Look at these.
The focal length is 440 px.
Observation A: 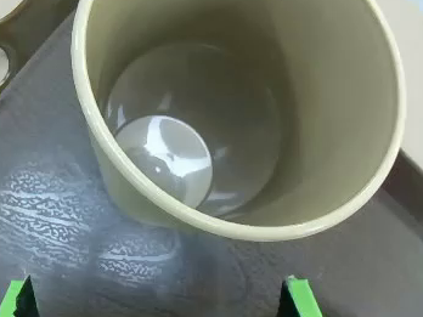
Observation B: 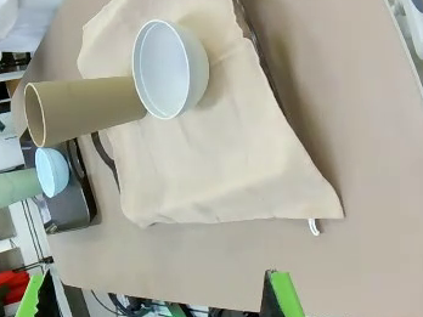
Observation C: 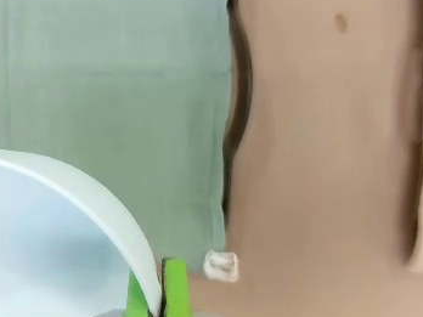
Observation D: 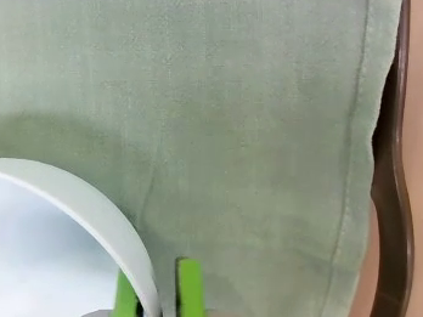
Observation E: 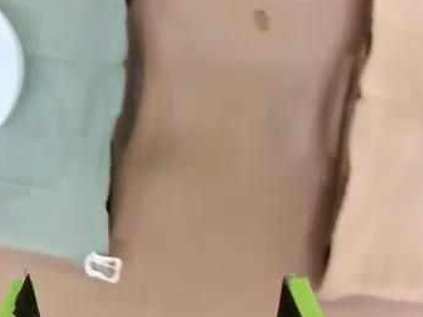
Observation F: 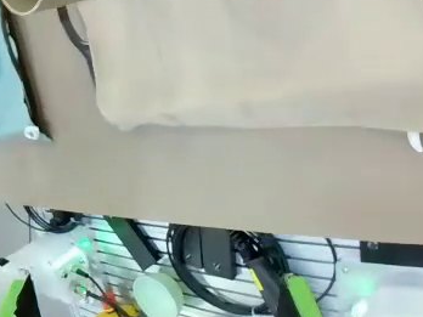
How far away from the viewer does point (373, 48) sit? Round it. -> Maybe 34 cm.
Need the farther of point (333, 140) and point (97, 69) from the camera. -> Point (97, 69) is further.
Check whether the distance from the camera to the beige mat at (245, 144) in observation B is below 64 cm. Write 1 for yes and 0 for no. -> 1
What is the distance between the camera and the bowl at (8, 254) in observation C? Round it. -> Roughly 16 cm.
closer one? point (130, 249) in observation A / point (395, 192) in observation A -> Point (130, 249) in observation A is the nearer one.
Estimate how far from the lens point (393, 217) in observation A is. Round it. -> The camera is 29 cm from point (393, 217) in observation A.
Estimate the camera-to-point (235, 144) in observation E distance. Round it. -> I'd estimate 35 cm.
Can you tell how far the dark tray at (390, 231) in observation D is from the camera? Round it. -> I'd say 14 cm.
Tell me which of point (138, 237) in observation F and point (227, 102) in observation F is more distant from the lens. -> Point (138, 237) in observation F is farther.
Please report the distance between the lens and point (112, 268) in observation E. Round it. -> 35 cm or so.
